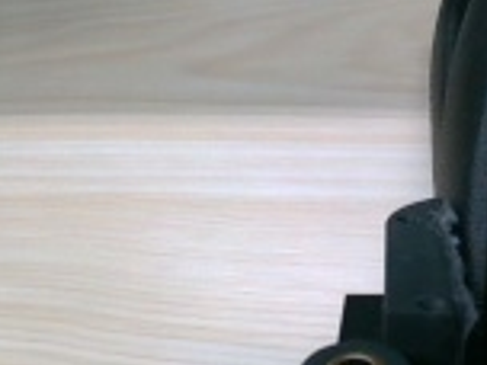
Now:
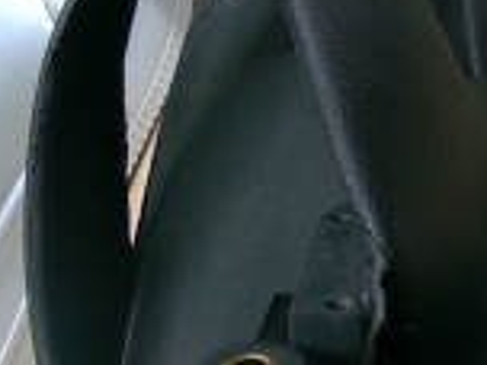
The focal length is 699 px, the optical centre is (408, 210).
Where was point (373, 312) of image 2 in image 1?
on the gripper
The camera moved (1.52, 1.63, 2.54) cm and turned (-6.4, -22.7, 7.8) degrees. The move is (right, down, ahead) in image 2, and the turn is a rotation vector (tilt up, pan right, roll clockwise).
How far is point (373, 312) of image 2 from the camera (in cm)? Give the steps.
In image 1: it moves with the camera, so can't triangulate
Depth ≈ 7.5 cm
